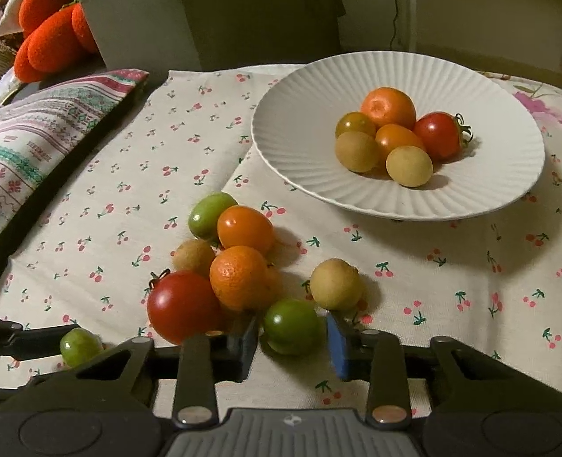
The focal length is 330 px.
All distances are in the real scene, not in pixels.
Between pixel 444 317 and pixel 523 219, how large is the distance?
0.106 meters

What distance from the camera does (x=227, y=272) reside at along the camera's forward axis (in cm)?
16.0

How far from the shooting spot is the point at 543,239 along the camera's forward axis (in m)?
0.172

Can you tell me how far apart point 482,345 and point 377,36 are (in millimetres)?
1139

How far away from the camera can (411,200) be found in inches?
6.72

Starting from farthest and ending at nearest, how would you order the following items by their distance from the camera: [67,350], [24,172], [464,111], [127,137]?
[127,137] > [24,172] > [464,111] > [67,350]

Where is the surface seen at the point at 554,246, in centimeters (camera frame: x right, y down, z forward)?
(18.5, 1.0, 16.6)

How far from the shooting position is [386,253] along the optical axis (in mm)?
187

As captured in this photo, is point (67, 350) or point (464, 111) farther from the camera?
point (464, 111)

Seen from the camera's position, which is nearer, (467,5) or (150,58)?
(150,58)

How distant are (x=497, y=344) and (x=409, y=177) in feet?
0.351

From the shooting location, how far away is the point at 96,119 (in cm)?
33.0

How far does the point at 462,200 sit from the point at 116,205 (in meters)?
0.262

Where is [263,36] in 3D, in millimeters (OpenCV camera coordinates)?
(-32, -325, 488)

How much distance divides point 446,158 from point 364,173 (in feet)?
0.208

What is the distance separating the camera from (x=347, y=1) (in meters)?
0.910

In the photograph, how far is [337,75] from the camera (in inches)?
10.65

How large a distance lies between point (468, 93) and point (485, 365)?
0.816 feet

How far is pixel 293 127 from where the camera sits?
0.236 m

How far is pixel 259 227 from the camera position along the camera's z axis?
18.8 cm

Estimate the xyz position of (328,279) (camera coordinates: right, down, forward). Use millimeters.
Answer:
(23, 25, 160)

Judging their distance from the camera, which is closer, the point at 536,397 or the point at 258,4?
the point at 536,397

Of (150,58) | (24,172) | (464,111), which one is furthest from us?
(150,58)
